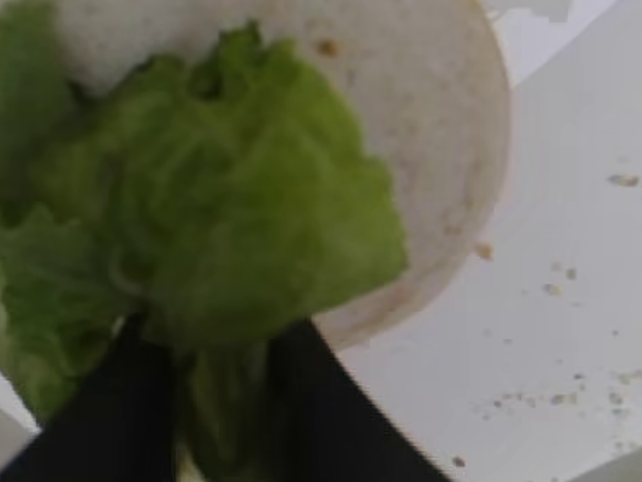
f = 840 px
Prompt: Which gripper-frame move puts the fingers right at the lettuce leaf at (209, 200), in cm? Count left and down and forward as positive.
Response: +0.2, -3.0, -0.5

